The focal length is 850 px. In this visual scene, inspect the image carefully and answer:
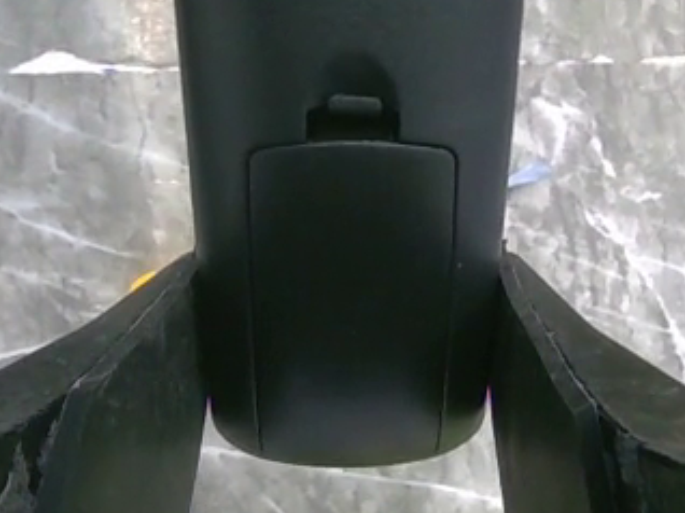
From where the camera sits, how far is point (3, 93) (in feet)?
0.785

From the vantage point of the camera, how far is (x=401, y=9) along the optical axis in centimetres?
10.0

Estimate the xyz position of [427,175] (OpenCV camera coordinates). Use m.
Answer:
(0.011, -0.011, 0.110)

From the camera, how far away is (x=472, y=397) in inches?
3.41

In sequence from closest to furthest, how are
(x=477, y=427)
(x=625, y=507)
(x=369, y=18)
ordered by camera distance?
(x=625, y=507), (x=477, y=427), (x=369, y=18)

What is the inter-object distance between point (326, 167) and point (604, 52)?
239 mm

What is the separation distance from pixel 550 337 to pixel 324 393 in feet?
0.120

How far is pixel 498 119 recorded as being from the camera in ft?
0.360

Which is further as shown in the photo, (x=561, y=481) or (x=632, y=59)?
(x=632, y=59)

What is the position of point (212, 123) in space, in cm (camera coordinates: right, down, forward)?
(-1.6, -1.7, 10.7)

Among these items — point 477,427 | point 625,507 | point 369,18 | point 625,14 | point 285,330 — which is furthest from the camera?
point 625,14

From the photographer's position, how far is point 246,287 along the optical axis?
0.117 m

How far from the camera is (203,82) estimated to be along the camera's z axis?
0.105 metres

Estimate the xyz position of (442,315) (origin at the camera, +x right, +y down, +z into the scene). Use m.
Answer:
(0.014, 0.008, 0.121)

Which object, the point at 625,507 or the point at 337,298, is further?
the point at 337,298

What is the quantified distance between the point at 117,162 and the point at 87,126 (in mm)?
14

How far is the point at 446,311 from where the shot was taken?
12.1 centimetres

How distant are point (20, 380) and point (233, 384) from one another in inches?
0.89

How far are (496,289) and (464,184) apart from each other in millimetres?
20

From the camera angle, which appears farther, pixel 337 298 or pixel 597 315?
pixel 597 315

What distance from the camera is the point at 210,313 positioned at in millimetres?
122

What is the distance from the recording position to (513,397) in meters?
0.086

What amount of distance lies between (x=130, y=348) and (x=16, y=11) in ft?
0.573
